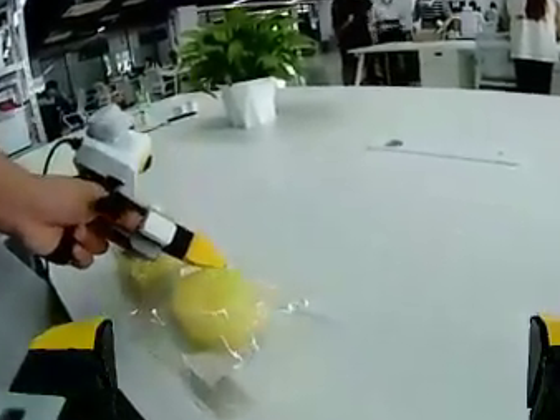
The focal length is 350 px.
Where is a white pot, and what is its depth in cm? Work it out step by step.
Location: (247, 100)
Opposite edges: (226, 109), (275, 99)
Span in pixels = sqrt((275 - 226)**2 + (109 - 99)**2) = 50 px
Physical span ~ 13.7 cm
Depth = focal length * physical span / span in pixels = 350 * 13.7 / 50 = 95.9 cm
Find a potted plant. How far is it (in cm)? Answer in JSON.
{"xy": [237, 55], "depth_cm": 82.6}
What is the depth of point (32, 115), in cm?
159.5
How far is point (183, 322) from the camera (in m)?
0.267
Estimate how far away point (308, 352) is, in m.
0.252
